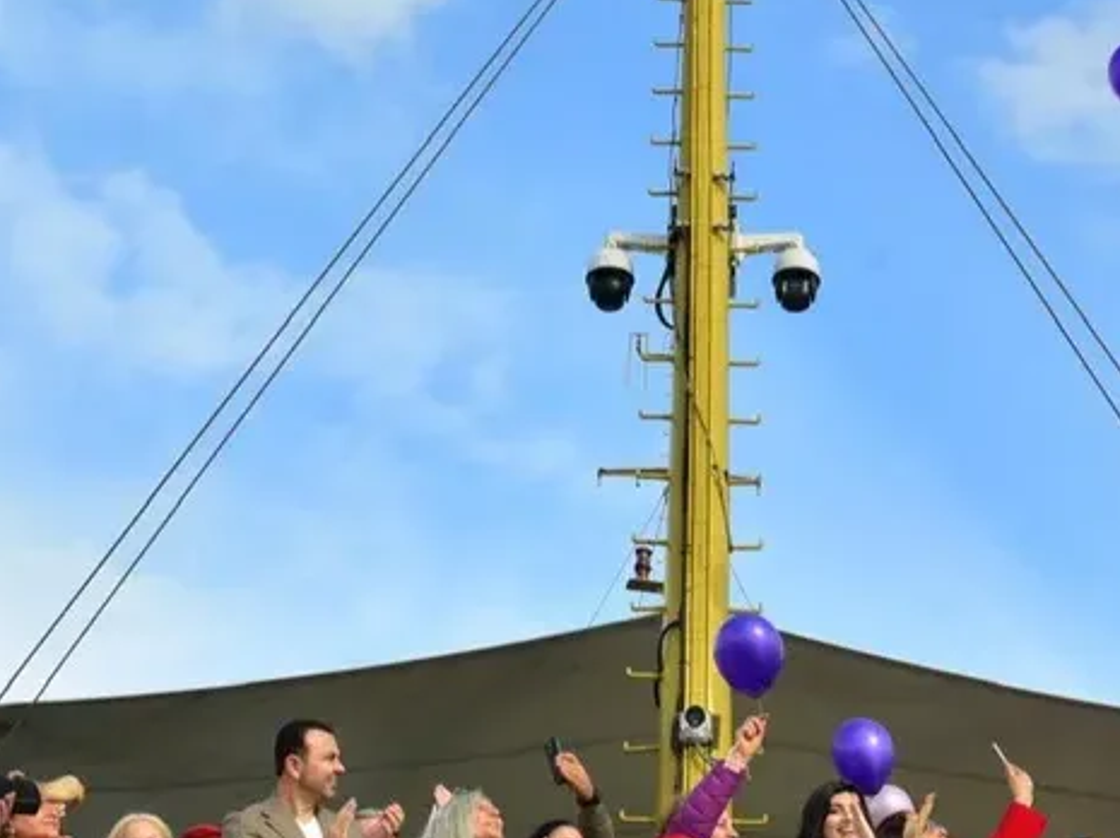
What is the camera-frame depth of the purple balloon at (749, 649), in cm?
921.1
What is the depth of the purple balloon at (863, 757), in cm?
882.8
